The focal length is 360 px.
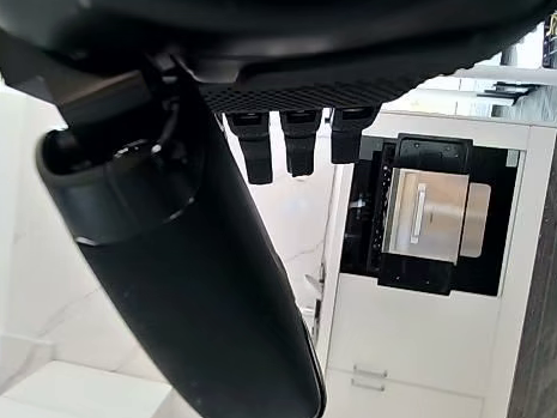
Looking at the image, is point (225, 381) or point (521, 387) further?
point (521, 387)

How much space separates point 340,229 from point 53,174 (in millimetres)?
1475

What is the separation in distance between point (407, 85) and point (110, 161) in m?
0.062

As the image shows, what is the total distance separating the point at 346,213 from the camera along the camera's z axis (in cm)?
149.9

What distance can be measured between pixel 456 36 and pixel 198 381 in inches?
3.13

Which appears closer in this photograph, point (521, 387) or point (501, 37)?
point (501, 37)

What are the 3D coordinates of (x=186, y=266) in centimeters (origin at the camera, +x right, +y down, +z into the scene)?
(-1.7, 1.1, 6.6)

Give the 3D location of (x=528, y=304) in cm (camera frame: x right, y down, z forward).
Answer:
(94.4, 36.3, 145.4)

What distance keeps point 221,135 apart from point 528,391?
1.847 metres

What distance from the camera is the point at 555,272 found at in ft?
4.600

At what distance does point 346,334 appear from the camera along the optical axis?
1549 mm

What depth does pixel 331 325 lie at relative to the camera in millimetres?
1547

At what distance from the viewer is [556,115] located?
1.495 metres

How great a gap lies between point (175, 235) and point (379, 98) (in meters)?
0.061

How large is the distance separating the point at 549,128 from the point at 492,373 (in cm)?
95.2

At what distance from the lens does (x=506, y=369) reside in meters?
1.477

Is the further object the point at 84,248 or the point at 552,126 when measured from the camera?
the point at 552,126

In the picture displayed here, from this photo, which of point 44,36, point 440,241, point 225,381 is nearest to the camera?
point 44,36

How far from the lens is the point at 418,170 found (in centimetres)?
123.4

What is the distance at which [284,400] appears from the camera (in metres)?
0.086

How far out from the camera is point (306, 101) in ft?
0.310

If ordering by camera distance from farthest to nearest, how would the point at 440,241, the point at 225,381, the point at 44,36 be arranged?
the point at 440,241 → the point at 225,381 → the point at 44,36

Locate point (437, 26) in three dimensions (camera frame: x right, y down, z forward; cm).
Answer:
(2.4, -2.8, 5.7)
